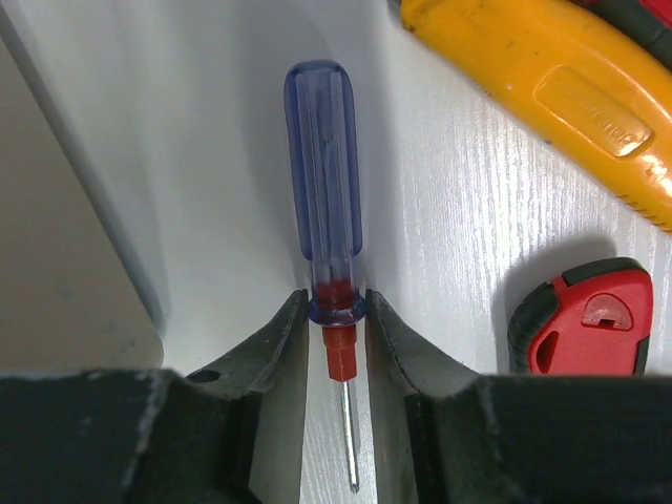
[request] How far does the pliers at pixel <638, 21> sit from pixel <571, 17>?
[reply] about 1.7 centimetres
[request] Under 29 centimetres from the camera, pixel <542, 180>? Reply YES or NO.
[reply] YES
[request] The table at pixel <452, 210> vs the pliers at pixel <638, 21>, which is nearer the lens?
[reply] the pliers
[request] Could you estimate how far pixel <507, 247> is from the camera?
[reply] about 13.7 centimetres
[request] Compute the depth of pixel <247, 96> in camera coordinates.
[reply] about 13.2 centimetres
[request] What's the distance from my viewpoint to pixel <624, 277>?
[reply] about 11.8 centimetres
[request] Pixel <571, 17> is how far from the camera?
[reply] about 9.9 centimetres
